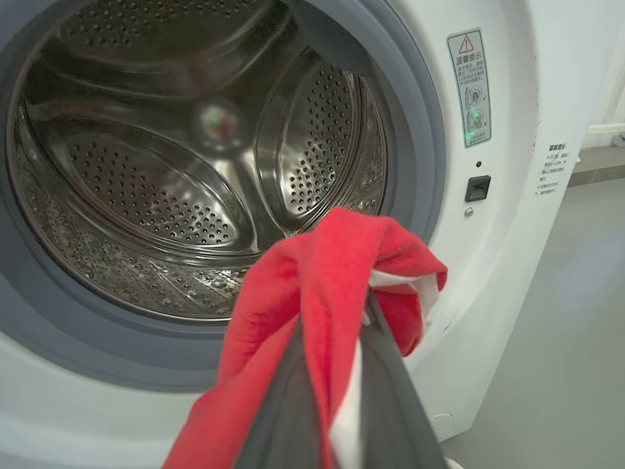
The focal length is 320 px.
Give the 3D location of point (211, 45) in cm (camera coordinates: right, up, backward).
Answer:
(-12.2, 23.1, -39.2)

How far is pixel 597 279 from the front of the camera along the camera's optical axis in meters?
0.733

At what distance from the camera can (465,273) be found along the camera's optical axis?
0.965 feet

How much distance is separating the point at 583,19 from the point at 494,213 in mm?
151

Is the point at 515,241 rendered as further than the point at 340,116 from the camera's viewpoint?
No

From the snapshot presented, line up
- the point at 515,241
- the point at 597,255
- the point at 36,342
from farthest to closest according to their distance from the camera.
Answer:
the point at 597,255
the point at 515,241
the point at 36,342

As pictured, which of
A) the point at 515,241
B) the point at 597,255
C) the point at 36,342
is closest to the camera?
the point at 36,342

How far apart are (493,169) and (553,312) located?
0.624m

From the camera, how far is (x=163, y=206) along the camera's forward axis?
0.501 metres

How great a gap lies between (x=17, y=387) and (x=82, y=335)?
5.1 cm

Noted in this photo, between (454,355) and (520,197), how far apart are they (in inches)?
7.63

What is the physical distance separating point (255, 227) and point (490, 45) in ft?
1.417

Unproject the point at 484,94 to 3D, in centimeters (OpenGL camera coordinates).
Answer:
(11.8, 9.7, -20.3)

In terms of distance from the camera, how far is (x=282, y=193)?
0.520m

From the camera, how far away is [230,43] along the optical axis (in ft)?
1.300

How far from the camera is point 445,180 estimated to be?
0.238 m

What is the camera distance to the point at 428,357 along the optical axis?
32.5cm

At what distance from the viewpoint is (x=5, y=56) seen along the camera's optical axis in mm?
139

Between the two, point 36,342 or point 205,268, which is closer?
point 36,342

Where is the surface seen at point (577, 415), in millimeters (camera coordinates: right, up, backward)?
(438, -304, -473)

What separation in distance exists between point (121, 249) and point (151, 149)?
14.6 centimetres

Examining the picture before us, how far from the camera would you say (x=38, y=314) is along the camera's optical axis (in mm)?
201
